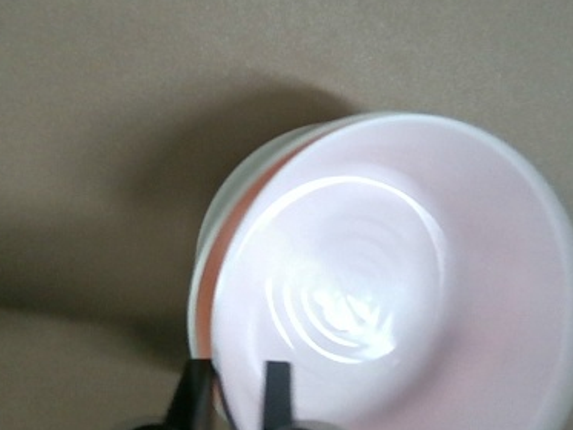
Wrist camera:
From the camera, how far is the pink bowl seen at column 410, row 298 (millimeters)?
217 mm

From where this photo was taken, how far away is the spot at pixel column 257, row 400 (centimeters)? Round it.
20 cm

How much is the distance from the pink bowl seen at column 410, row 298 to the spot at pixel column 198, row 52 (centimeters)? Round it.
11 cm

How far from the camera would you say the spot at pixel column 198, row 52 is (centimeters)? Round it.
19 cm

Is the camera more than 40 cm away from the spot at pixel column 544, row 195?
No

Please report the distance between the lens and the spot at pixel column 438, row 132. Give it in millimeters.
177 mm

